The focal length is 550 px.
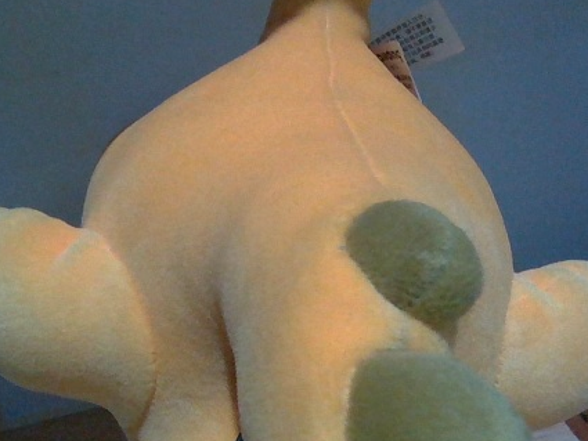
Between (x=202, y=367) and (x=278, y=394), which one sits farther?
(x=202, y=367)

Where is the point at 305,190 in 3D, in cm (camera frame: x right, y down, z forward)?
(0.2, -0.5, 9.3)

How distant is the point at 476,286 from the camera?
72 mm

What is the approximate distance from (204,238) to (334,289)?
0.05 meters

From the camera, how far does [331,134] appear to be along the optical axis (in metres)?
0.12

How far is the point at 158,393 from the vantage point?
0.395 feet

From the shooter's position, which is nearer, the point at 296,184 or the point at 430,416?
the point at 430,416

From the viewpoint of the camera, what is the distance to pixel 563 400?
14.6cm

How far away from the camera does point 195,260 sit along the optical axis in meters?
0.11

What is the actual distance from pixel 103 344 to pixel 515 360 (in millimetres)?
100

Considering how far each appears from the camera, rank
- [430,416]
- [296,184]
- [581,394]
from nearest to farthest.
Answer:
[430,416] < [296,184] < [581,394]

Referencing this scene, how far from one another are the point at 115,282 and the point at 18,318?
22mm

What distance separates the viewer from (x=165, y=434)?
0.12 m

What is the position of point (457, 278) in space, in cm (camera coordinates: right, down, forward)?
(2.0, 0.7, 6.9)

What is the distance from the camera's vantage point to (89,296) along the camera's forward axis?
0.393 feet

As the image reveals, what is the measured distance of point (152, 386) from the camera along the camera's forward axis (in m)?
0.12

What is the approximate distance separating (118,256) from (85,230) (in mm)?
16

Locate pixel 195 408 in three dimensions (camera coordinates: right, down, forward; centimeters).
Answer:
(-2.1, 4.0, 11.5)

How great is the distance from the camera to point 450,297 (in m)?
0.07

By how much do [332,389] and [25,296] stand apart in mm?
85

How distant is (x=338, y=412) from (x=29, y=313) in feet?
0.28

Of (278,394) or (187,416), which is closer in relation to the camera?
(278,394)

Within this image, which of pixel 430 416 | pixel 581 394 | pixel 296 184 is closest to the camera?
pixel 430 416
